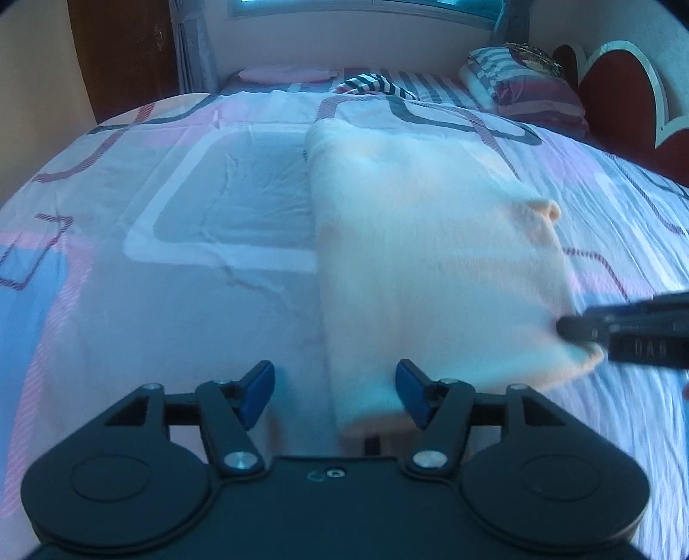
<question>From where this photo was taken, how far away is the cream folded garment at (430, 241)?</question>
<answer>~198 mm</answer>
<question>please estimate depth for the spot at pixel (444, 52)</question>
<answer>~1425 mm</answer>
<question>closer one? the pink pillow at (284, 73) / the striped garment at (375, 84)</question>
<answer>the striped garment</answer>
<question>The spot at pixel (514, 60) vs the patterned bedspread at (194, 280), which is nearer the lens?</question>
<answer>the patterned bedspread at (194, 280)</answer>
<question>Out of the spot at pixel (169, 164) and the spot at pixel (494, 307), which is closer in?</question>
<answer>the spot at pixel (494, 307)</answer>
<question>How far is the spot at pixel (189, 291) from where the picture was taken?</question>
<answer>~205 mm</answer>
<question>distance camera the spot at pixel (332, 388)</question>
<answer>~155 mm</answer>
